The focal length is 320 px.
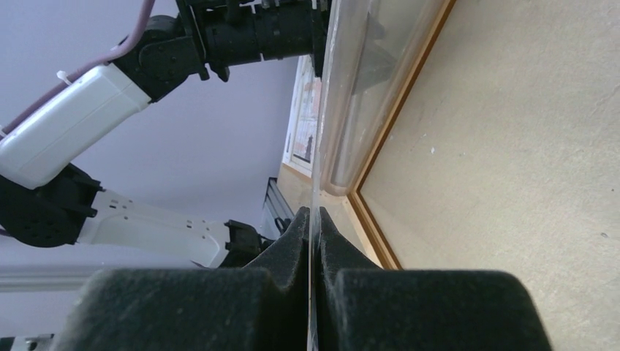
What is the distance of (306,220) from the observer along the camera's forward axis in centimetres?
12.1

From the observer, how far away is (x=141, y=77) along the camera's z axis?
311mm

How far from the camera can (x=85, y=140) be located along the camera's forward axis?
1.108 ft

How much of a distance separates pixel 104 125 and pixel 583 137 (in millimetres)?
414

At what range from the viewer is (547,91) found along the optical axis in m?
0.214

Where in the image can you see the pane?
(325, 110)

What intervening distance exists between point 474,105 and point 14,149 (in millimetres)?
450

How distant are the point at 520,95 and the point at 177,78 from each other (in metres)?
0.304

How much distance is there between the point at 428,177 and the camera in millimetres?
312

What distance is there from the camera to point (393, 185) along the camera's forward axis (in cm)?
36.0

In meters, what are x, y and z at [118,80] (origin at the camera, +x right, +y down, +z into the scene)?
(-0.194, -0.098, 0.309)

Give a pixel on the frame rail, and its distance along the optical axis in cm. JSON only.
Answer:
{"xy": [401, 97], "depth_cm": 35.6}

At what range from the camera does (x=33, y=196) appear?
350mm

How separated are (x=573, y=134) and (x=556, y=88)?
34 mm

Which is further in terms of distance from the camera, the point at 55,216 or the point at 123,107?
the point at 55,216

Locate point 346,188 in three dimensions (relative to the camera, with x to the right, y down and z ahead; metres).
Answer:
(0.043, 0.010, 0.438)

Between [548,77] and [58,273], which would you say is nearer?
[548,77]

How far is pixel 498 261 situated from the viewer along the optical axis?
236 millimetres

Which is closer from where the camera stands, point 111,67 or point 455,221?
point 455,221
